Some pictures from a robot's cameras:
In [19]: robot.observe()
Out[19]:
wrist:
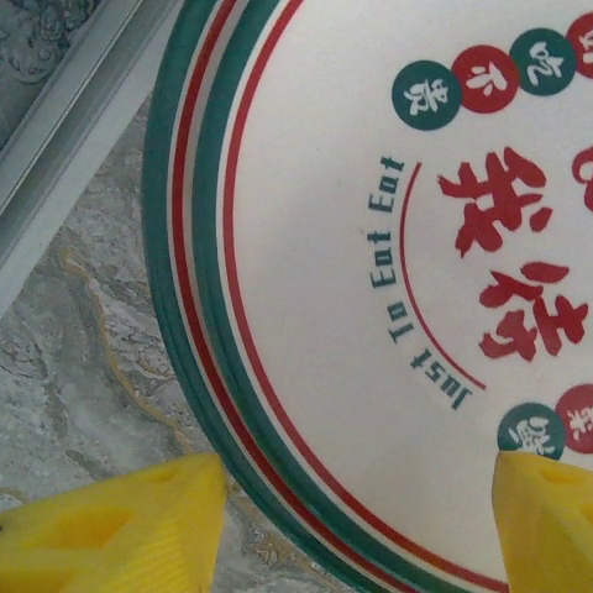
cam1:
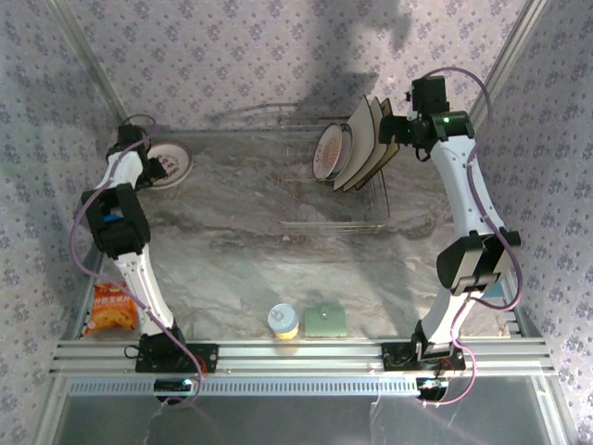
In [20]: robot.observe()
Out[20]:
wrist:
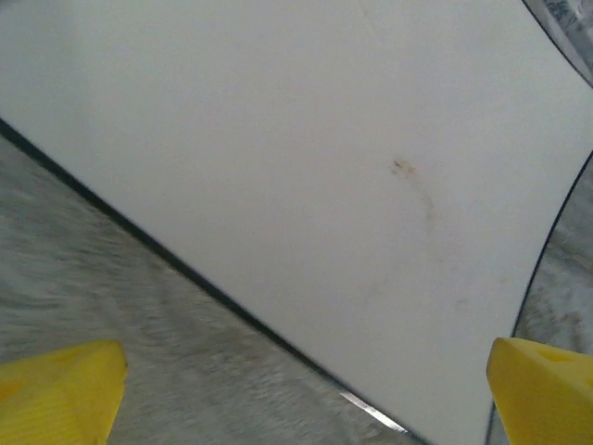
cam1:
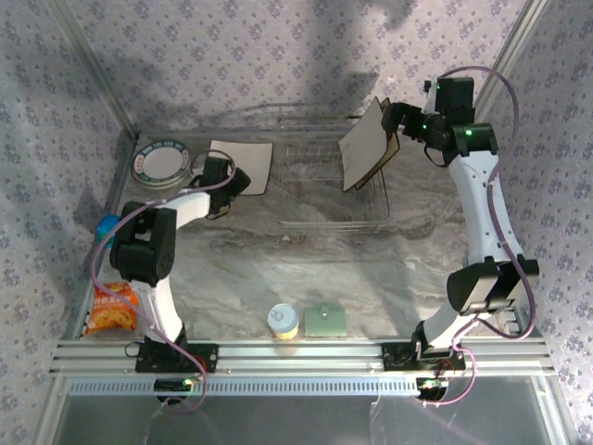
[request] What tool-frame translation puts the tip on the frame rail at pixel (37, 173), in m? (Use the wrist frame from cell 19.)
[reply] 0.111 to the left, 0.039 up, 0.098 forward
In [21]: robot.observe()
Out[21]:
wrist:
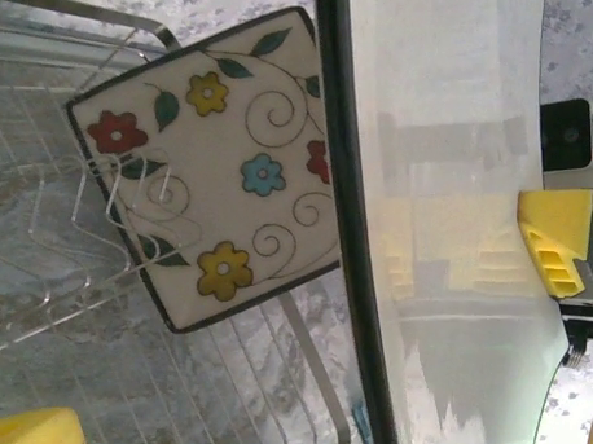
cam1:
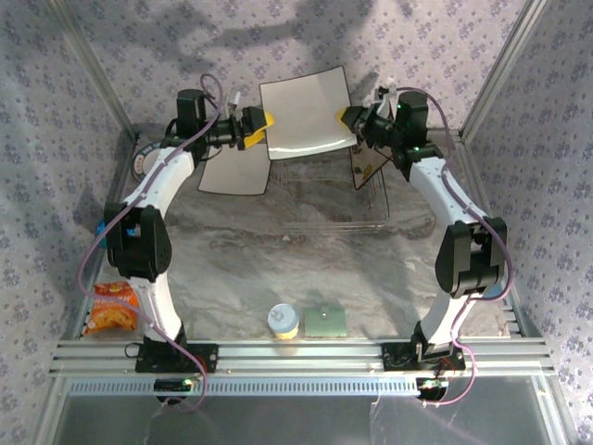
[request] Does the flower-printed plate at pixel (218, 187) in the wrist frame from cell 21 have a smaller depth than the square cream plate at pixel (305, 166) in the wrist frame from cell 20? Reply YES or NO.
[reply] NO
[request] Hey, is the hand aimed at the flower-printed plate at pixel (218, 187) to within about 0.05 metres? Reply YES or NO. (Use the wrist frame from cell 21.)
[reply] NO
